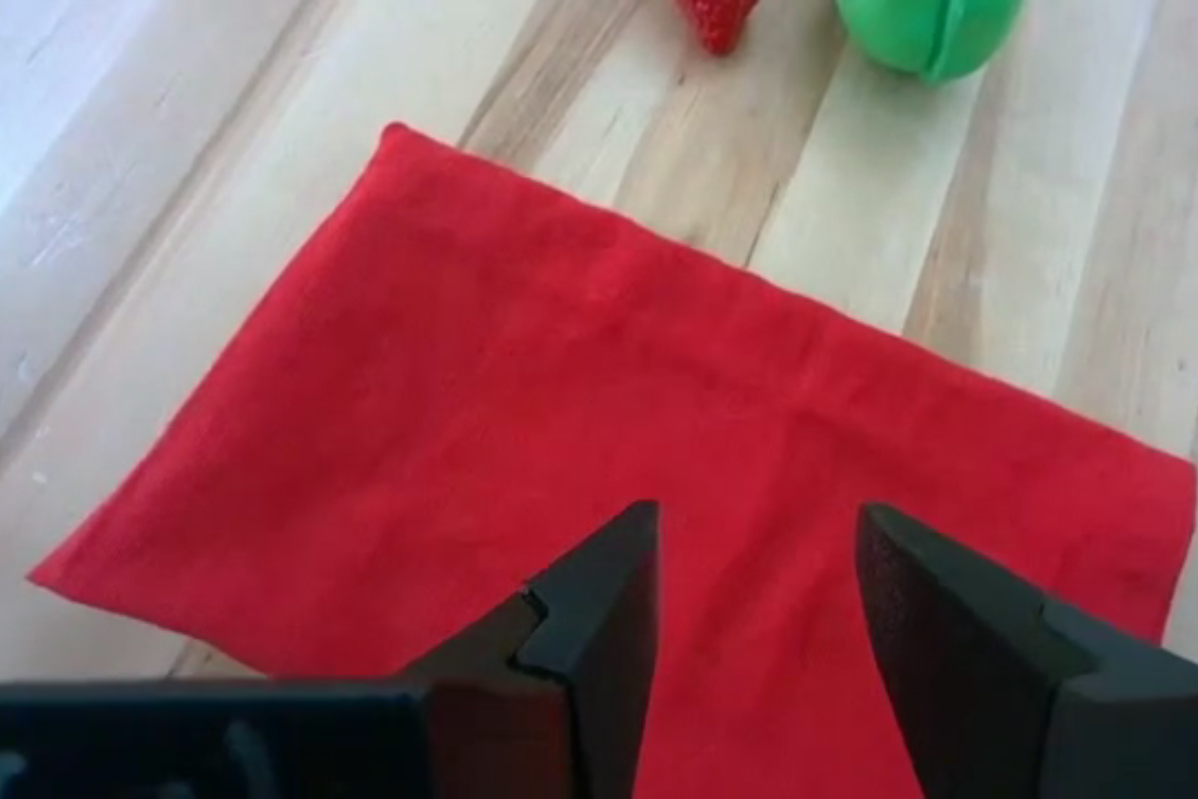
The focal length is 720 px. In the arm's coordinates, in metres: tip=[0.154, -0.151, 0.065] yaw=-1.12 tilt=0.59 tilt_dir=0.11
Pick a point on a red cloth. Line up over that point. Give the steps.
Red cloth: at (500, 369)
Going straight down, the gripper lands at: (676, 541)
Offset right in the image ≈ -0.044 m
Offset up in the image ≈ 0.042 m
Image right, in the arm's axes = (cos(yaw), sin(yaw)) = (cos(-1.12), sin(-1.12)) = (0.436, -0.900)
Image up, in the arm's axes = (-sin(yaw), cos(yaw)) = (0.900, 0.436)
Move = offset right · image right + offset up · image up = -0.044 · (0.436, -0.900) + 0.042 · (0.900, 0.436) = (0.019, 0.058) m
Target = tip + move = (0.154, -0.151) + (0.019, 0.058) = (0.173, -0.093) m
Distance to move = √(0.019² + 0.058²) = 0.061 m
Lined up already (within 0.02 m)? 0.061 ≥ 0.02, so no
